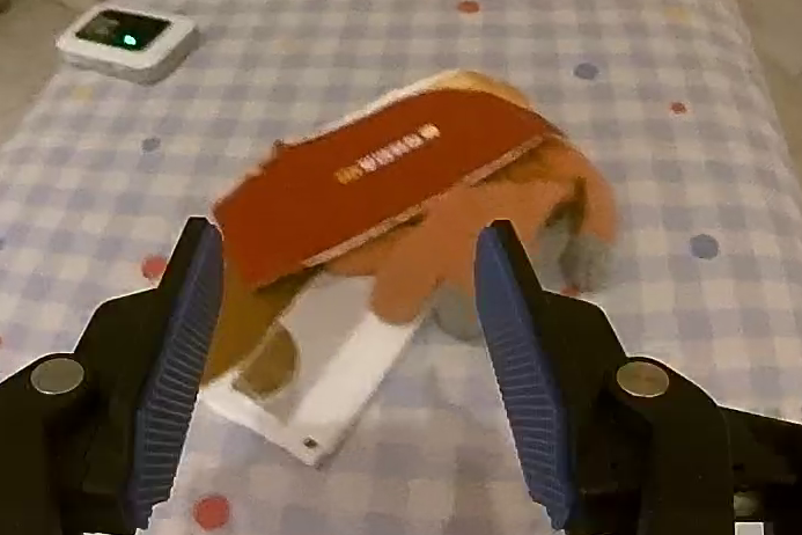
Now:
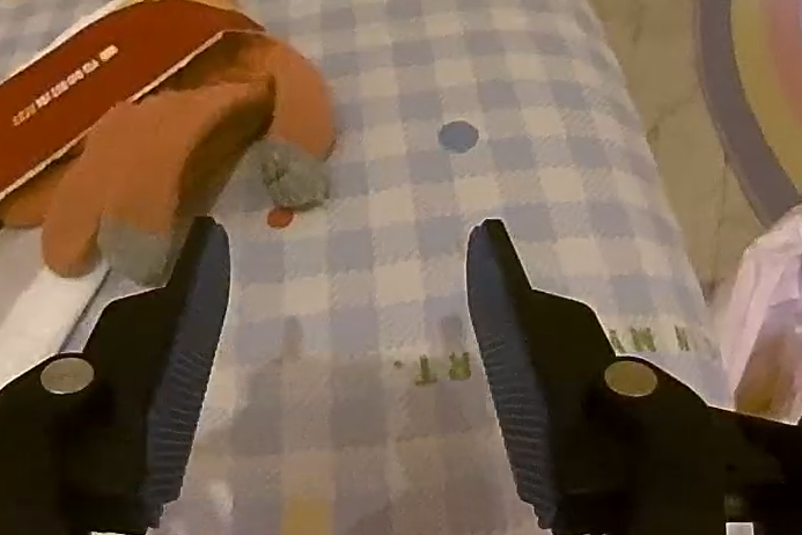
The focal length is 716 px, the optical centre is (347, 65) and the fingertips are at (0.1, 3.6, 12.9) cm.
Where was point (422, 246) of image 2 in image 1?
[681, 331]
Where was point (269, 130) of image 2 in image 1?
[582, 226]
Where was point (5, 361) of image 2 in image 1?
[336, 395]
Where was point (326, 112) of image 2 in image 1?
[613, 214]
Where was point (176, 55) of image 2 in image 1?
[500, 147]
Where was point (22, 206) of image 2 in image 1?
[354, 258]
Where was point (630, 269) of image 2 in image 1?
out of view
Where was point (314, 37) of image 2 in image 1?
[588, 143]
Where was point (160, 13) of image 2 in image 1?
[474, 104]
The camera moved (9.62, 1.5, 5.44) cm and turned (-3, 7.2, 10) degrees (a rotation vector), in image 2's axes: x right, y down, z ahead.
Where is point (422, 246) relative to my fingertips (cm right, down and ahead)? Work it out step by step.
In image 1: (681, 331)
Lens distortion: too large to triangulate
Estimated depth ≈ 22.7 cm
Right of the camera ≈ 2.5 cm
Down from the camera ≈ 5.9 cm
Offset = (right, down, depth) - fingertips = (2.5, 5.9, 22.7) - (0.1, 3.6, 12.9) = (2.4, 2.3, 9.8) cm
Would closing now pinch that exact spot? no
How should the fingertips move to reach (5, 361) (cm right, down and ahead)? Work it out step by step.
In image 1: (336, 395)
Lens distortion: too large to triangulate
Estimated depth ≈ 20.0 cm
Right of the camera ≈ -11.2 cm
Down from the camera ≈ 9.7 cm
Offset = (right, down, depth) - fingertips = (-11.2, 9.7, 20.0) - (0.1, 3.6, 12.9) = (-11.3, 6.1, 7.1) cm
Would closing now pinch that exact spot? no
